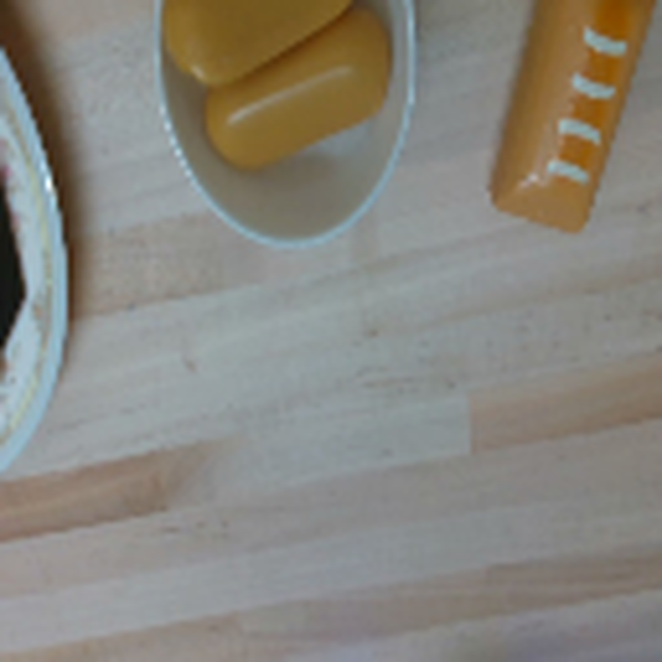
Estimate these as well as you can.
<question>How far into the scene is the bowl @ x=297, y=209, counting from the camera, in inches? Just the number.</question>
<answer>11.6</answer>
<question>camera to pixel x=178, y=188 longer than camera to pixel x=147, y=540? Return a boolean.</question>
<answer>false</answer>
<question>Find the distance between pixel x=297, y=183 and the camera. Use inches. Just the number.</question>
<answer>12.0</answer>
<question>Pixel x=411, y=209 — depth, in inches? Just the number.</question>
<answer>13.3</answer>
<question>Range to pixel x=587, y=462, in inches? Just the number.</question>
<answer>15.7</answer>
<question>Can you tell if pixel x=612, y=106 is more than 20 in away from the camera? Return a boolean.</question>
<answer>false</answer>
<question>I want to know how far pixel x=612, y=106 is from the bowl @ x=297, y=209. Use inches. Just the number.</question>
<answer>5.8</answer>
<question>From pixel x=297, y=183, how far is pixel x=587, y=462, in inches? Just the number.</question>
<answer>9.0</answer>
